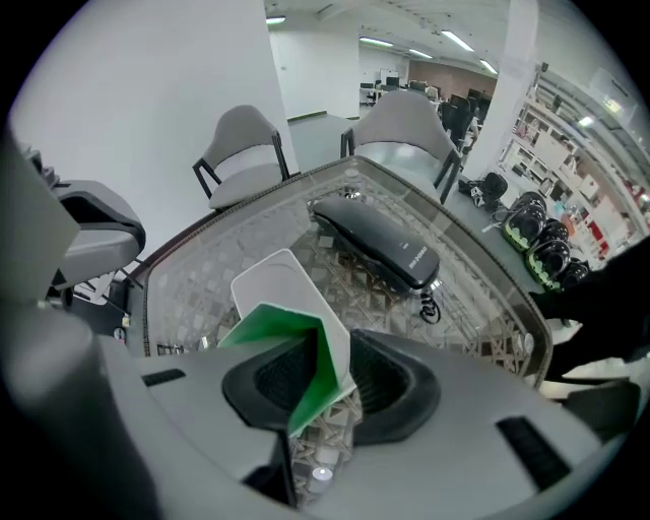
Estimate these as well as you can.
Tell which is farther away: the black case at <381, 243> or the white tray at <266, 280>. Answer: The white tray.
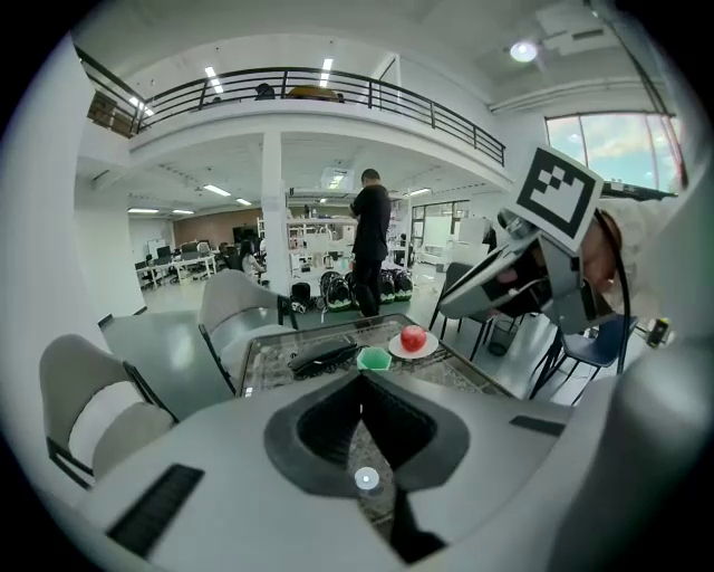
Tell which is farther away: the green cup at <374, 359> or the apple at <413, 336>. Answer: The apple.
